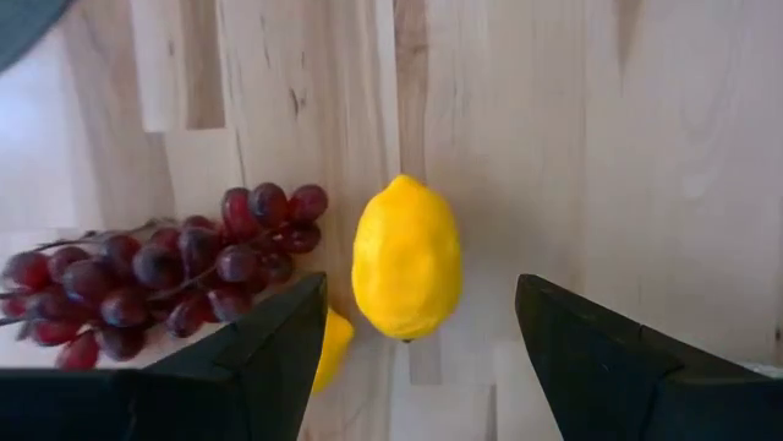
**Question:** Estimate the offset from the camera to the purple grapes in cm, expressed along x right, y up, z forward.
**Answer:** (-10.5, -2.2, 16.7)

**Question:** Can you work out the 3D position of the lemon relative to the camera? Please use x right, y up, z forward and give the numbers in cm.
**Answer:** (0.5, -1.8, 15.1)

